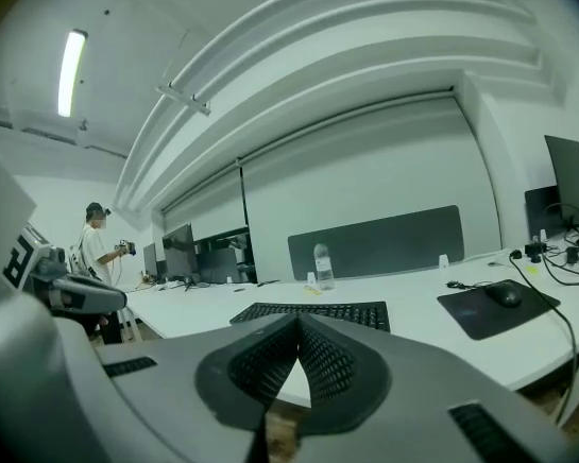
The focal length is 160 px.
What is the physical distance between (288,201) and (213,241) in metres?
0.941

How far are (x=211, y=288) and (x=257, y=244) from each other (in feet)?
1.558

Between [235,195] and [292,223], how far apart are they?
0.637 m

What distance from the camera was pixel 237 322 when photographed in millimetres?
430

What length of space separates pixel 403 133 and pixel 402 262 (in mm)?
795

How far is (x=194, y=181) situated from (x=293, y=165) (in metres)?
1.154

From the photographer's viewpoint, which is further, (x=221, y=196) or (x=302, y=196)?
(x=221, y=196)

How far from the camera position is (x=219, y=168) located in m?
1.449

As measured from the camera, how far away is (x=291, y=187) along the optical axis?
1131 millimetres

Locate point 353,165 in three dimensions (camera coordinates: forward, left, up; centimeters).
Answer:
(91.9, -39.4, 42.0)

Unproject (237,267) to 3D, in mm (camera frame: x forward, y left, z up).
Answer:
(1008, 338, -228)

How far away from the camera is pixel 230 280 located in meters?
1.035

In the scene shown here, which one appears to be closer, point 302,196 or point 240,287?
point 240,287

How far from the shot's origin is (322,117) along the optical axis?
97.0 centimetres

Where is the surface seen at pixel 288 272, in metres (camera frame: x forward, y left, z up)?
(1.152, 0.010, -0.299)

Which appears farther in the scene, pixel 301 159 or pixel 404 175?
pixel 301 159

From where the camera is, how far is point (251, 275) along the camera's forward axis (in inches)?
52.36

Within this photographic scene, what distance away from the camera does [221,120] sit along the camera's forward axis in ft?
3.605

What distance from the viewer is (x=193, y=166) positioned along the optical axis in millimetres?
1409

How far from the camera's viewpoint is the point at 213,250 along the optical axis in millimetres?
1579

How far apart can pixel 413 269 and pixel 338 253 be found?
335 mm

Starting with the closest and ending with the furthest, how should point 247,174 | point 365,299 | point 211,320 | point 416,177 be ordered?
point 365,299, point 211,320, point 416,177, point 247,174

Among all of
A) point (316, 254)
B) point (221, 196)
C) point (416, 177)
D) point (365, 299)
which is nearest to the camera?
point (365, 299)
